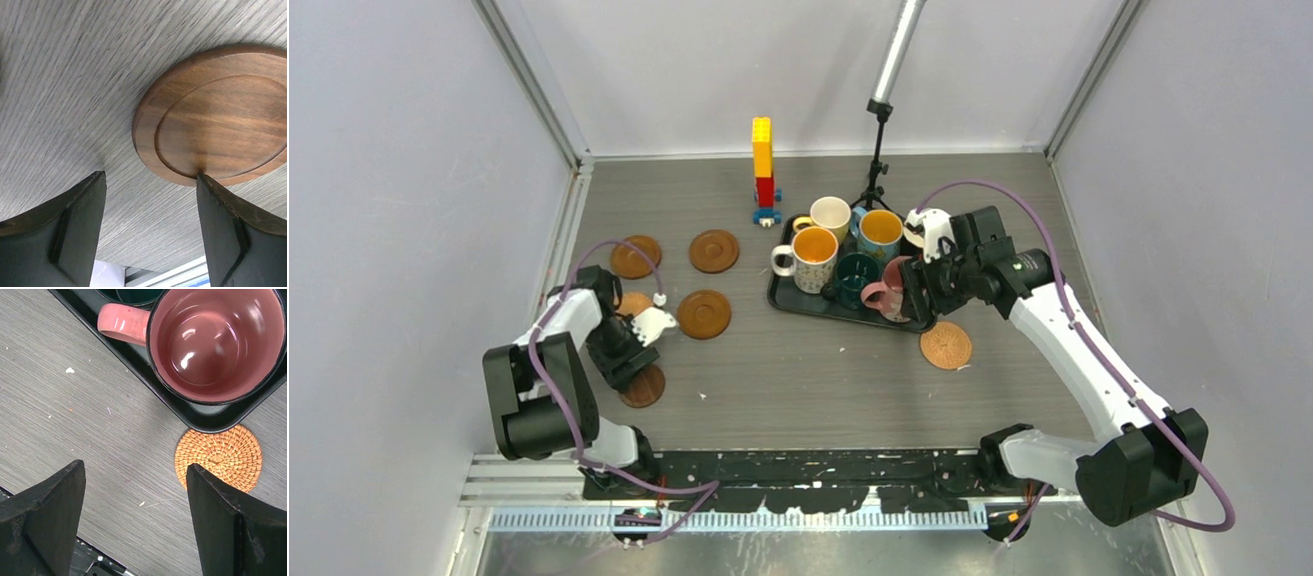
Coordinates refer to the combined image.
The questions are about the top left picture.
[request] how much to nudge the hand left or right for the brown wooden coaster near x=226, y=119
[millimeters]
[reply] Right: 36 mm.
